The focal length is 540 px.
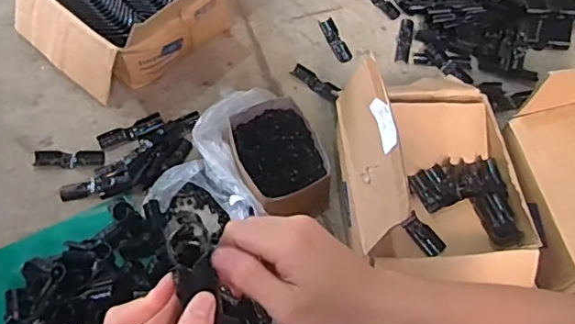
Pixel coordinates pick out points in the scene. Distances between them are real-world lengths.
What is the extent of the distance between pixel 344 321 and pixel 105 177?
0.74 meters

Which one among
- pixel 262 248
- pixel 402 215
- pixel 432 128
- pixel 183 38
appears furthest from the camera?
pixel 183 38

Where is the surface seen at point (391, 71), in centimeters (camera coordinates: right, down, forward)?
(22.6, -19.8, 117.4)

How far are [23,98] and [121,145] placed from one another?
23.7 cm

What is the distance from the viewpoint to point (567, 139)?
91.2cm

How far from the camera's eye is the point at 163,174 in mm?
1012

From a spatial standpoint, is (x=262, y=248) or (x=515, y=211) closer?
(x=262, y=248)

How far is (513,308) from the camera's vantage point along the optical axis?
16.06 inches

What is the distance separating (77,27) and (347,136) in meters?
0.57

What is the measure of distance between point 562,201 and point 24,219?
92.0cm

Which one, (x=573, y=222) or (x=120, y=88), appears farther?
(x=120, y=88)

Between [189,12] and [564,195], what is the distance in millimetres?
761

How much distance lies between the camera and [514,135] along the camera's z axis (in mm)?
936

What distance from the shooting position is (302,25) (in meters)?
1.24

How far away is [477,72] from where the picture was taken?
1181mm

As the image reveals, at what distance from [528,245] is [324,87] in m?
0.51

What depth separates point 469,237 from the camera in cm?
90.7

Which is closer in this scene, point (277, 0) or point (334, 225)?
point (334, 225)

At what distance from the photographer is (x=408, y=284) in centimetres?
42.4

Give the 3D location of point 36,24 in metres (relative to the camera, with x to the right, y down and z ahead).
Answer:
(-0.517, -0.283, 1.124)

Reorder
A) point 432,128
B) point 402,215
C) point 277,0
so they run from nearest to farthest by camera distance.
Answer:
1. point 402,215
2. point 432,128
3. point 277,0

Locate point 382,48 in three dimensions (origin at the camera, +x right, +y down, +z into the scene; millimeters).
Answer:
(215, -257, 1213)

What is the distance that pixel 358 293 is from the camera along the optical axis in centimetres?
39.2
